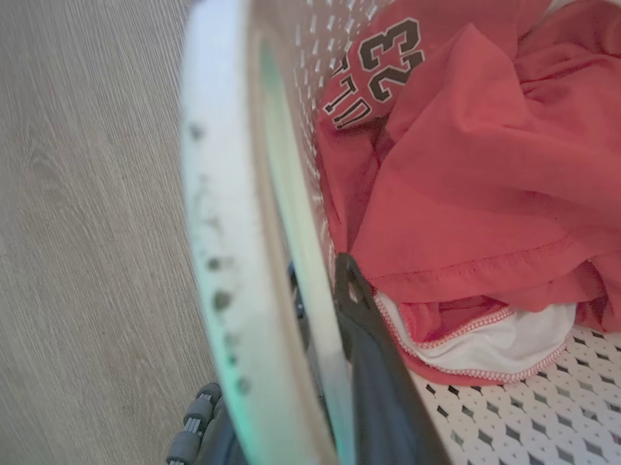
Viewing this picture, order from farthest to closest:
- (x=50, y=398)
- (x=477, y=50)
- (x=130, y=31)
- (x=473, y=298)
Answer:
(x=50, y=398)
(x=130, y=31)
(x=473, y=298)
(x=477, y=50)

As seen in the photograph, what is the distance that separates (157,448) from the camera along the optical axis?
1.264 ft

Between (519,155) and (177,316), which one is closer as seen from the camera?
(519,155)

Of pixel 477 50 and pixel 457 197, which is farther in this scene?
pixel 457 197

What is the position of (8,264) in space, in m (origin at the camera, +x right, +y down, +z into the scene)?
(-0.333, 0.035, 0.357)

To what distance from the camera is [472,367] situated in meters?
0.151

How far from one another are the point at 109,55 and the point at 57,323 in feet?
0.993

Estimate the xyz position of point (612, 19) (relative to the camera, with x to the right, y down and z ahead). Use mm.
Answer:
(148, -105, 133)

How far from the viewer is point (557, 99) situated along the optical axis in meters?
0.131

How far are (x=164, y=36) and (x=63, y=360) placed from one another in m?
0.383

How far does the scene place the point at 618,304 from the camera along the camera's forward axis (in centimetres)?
14.8

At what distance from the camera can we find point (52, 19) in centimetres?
33.9

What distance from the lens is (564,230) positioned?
130 mm

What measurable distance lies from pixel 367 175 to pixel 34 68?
1.328 feet

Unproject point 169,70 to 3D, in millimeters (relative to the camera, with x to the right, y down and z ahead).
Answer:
(-155, -179, 346)

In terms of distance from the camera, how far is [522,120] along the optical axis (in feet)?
0.358

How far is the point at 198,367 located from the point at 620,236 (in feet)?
1.290

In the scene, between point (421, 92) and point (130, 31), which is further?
point (130, 31)

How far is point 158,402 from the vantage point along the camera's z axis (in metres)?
0.377

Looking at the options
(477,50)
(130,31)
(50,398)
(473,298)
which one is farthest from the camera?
(50,398)

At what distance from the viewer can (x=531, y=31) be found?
14.8 centimetres

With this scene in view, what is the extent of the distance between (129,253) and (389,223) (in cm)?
32.3

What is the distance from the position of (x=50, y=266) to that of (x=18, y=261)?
0.036m
